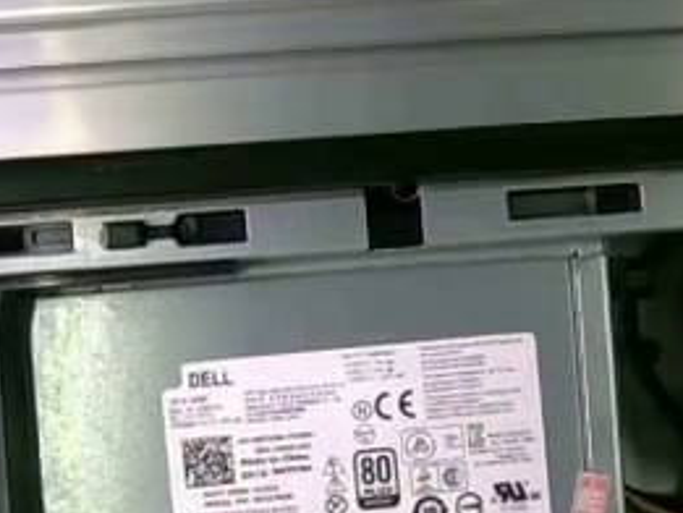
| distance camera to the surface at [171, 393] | 8.3 inches |
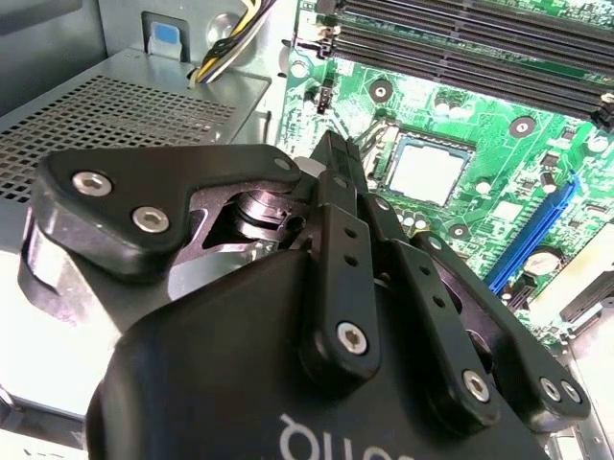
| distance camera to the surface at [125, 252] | 2.8 inches |
